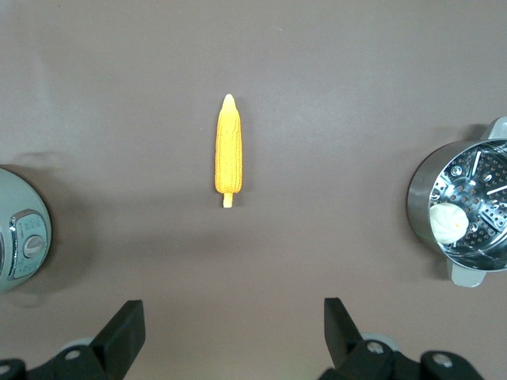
- claw alignment to the corn (cm): left by 4; up by 8
- remaining stroke from the fingertips to the corn (cm): 40
